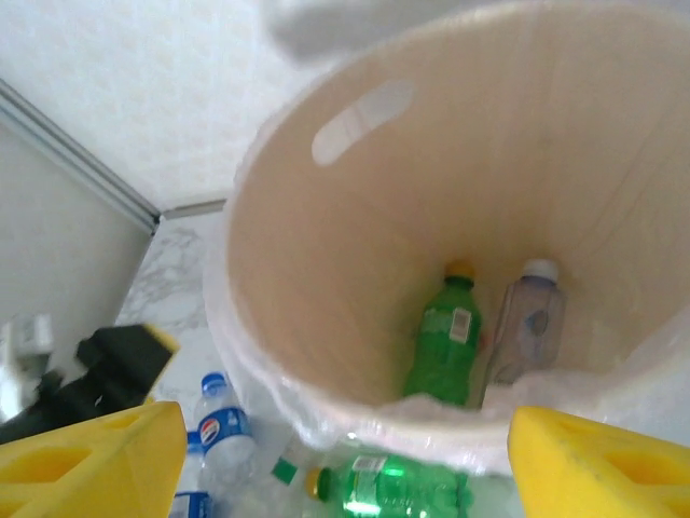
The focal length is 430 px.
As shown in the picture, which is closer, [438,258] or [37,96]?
[438,258]

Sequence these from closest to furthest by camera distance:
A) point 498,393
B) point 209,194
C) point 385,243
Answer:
1. point 498,393
2. point 385,243
3. point 209,194

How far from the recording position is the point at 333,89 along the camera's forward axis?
296 mm

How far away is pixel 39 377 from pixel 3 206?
50.7 centimetres

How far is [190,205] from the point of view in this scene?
847 mm

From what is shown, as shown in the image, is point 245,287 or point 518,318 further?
point 518,318

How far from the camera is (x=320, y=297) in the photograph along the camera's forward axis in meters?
0.328

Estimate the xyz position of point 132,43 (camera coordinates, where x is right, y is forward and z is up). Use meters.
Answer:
(-0.274, 0.541, 0.281)

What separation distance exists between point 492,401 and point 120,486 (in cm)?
11.8

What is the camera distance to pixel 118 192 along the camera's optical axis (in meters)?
0.822

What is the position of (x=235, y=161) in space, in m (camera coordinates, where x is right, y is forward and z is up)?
(-0.184, 0.714, 0.170)

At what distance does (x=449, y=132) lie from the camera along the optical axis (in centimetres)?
33.9

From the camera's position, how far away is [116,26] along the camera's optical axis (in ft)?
1.714

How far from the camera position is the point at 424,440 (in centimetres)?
14.8

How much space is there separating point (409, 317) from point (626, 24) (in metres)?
0.298

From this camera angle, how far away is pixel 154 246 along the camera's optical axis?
0.808 m

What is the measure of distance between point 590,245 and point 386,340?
202 mm

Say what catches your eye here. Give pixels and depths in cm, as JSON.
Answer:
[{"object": "textured off-white back wall", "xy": [140, 66], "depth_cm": 56.9}, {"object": "metal frame post", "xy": [81, 158], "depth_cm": 75.6}]
